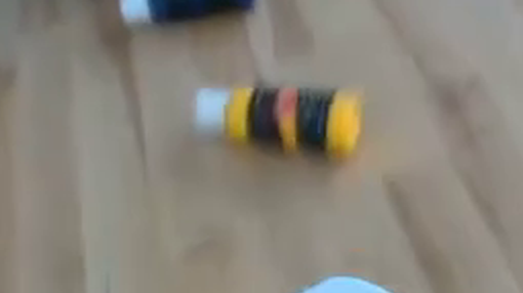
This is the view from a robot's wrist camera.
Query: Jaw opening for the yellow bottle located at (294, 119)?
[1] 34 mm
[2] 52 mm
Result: 1
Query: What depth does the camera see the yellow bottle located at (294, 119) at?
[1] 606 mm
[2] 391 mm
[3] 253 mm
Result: 2
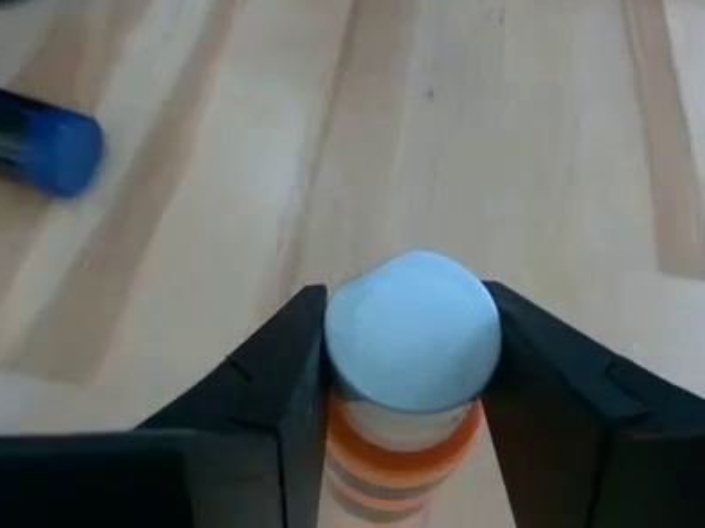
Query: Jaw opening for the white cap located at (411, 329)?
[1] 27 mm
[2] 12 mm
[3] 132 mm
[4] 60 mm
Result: 1
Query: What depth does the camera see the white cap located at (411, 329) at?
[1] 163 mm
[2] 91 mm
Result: 2
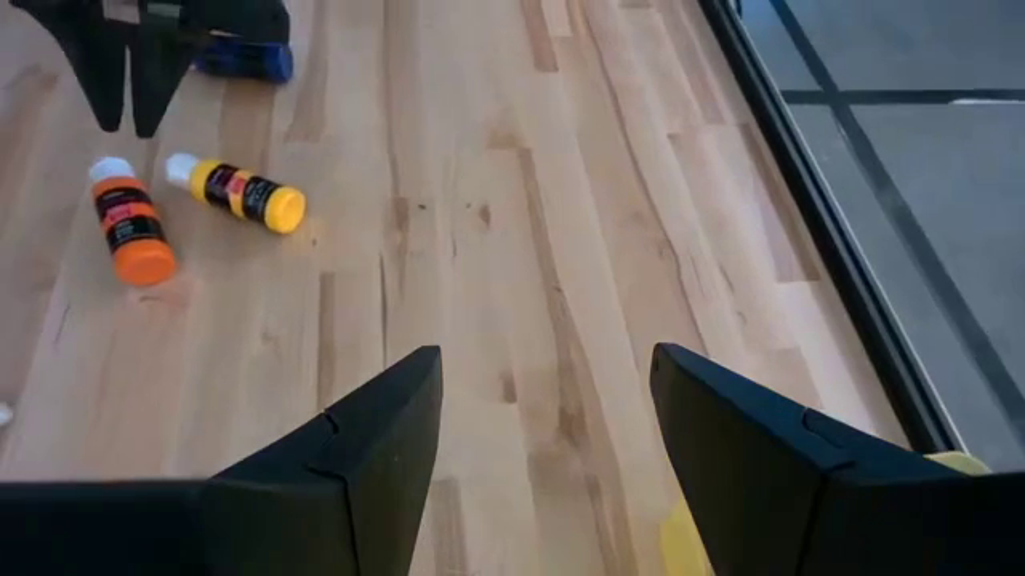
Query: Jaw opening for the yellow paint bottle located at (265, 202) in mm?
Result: 31 mm.
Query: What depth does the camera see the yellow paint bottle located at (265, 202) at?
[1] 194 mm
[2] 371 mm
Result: 2
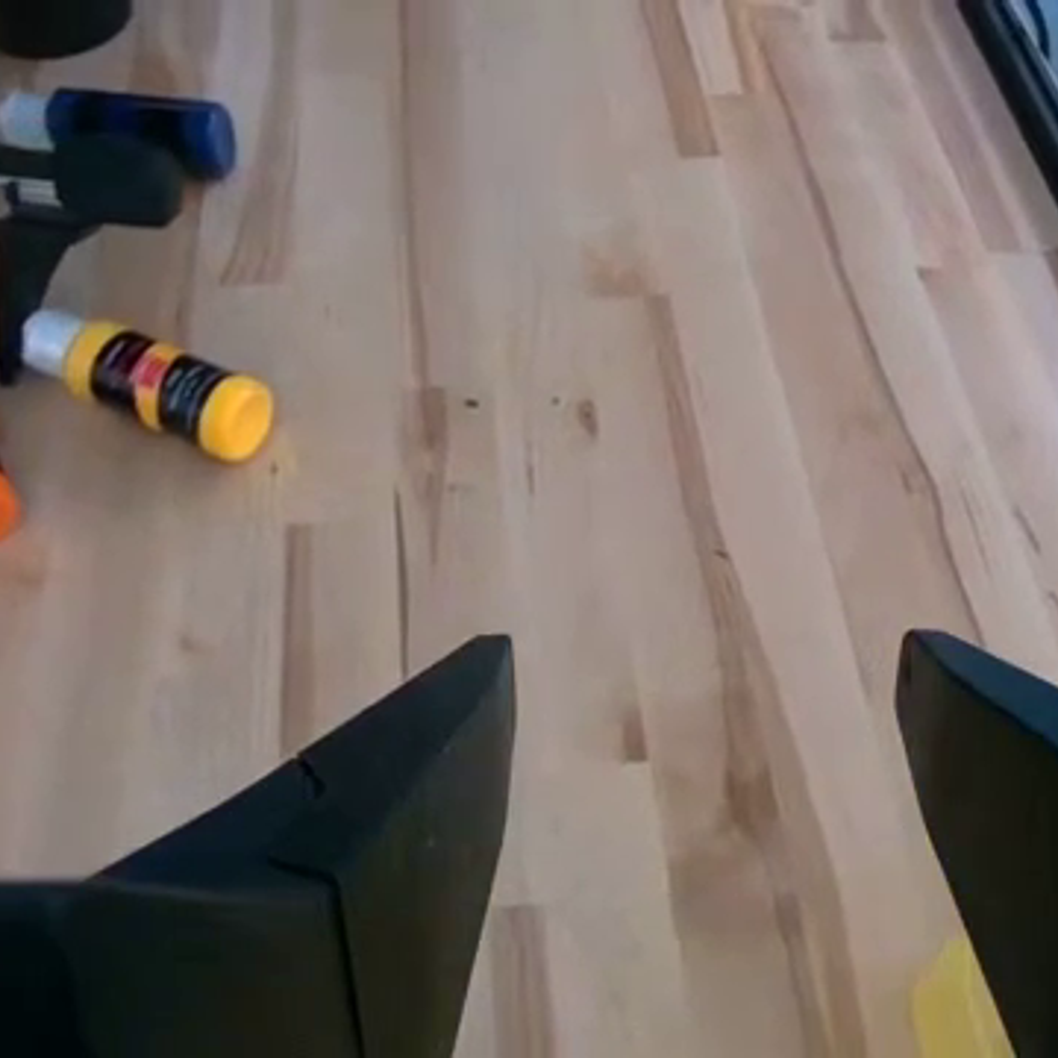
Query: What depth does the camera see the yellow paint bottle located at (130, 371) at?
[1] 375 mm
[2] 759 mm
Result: 1
